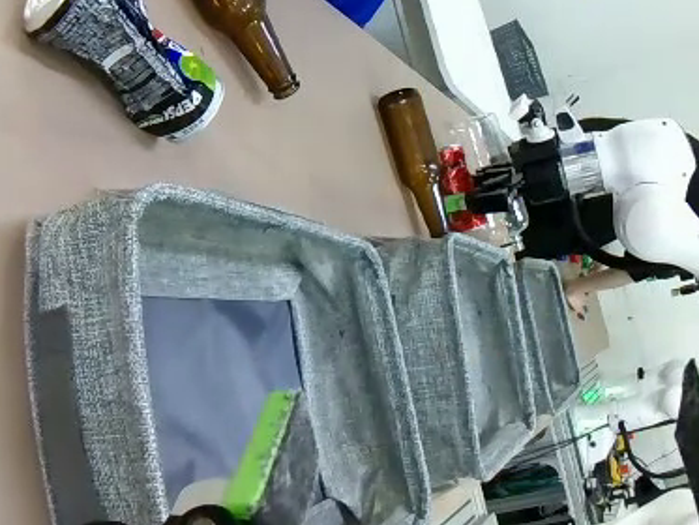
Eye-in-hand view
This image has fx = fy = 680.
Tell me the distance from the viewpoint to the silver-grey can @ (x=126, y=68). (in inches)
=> The camera sees the silver-grey can @ (x=126, y=68) at a depth of 14.8 inches.
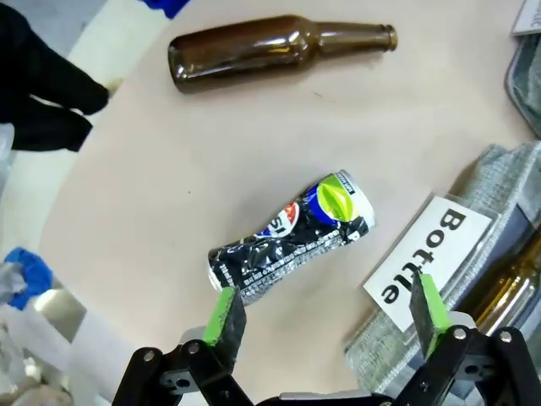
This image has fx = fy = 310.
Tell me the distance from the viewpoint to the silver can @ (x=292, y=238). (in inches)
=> The camera sees the silver can @ (x=292, y=238) at a depth of 8.7 inches.
